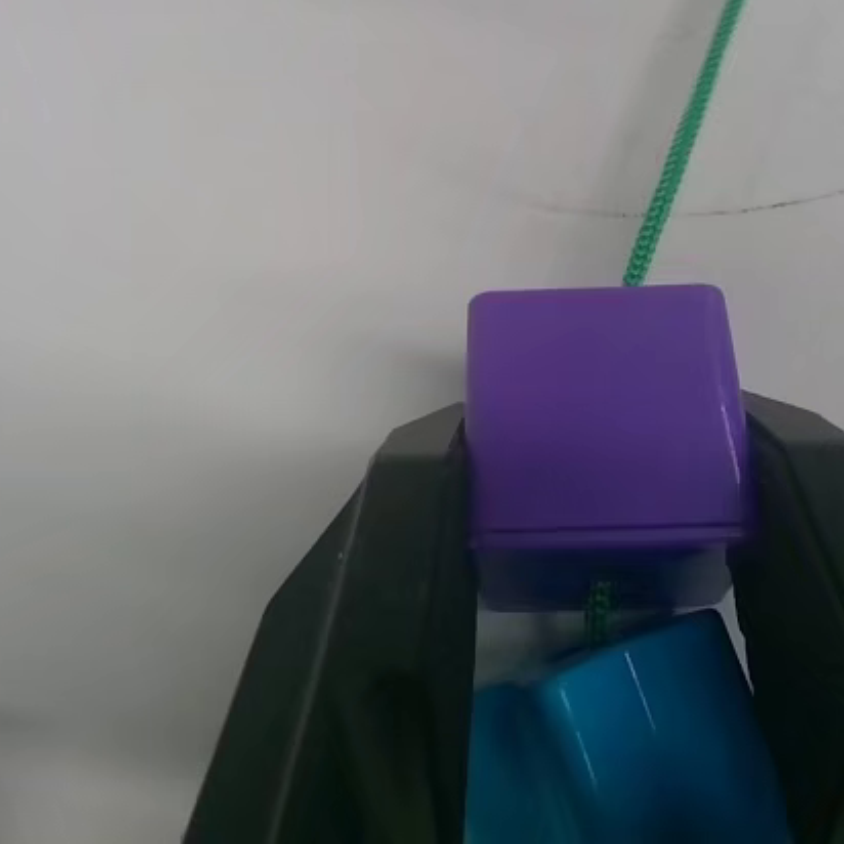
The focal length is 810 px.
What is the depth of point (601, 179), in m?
0.127
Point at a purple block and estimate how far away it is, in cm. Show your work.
Location: (605, 412)
Edges: (602, 290), (613, 585)
Apparent size = sqrt((613 - 602)**2 + (585 - 290)**2) = 295 px
Actual size ~ 3.1 cm
Distance from the camera = focal length * actual size / apparent size = 810 * 3.1 / 295 = 8.5 cm
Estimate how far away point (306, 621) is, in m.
0.063
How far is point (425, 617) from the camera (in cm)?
6.2
